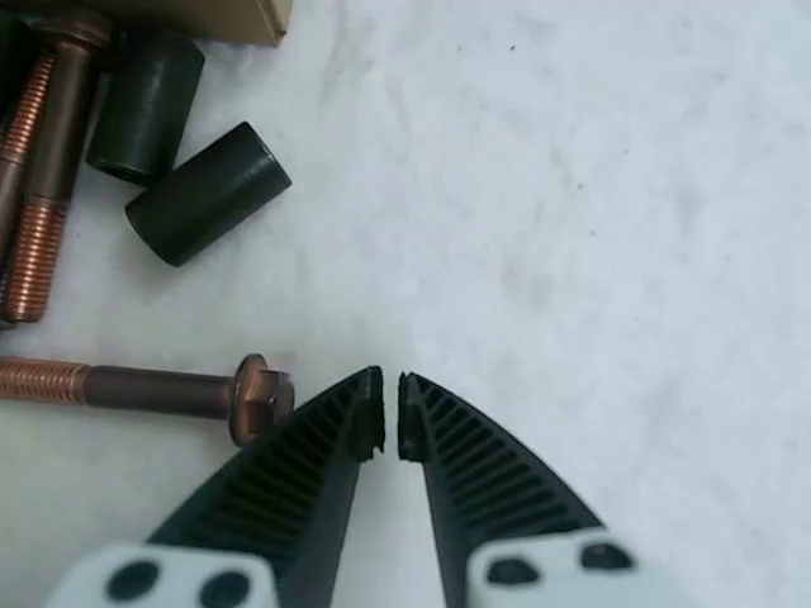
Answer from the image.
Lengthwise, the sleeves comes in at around 3.5 cm.
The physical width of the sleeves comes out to 1.8 cm.
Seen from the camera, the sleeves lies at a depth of 13.1 cm.
